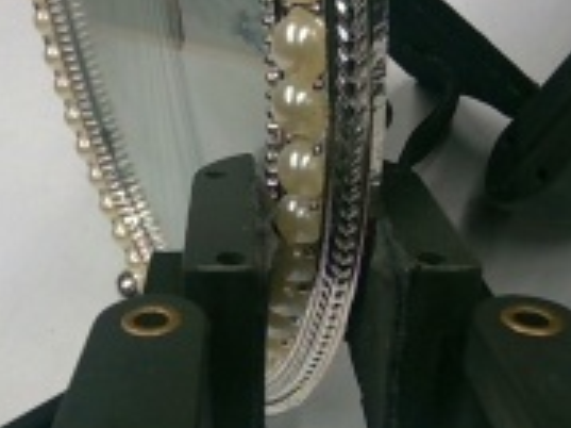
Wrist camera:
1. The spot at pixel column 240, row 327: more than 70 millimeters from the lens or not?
yes
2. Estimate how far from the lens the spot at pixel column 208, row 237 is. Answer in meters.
~0.088 meters
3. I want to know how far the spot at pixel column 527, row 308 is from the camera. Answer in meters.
~0.077 meters
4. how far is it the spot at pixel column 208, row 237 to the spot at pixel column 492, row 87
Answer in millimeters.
~111 millimeters
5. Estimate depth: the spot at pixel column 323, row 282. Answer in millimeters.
~97 millimeters
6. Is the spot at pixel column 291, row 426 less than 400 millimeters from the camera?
yes
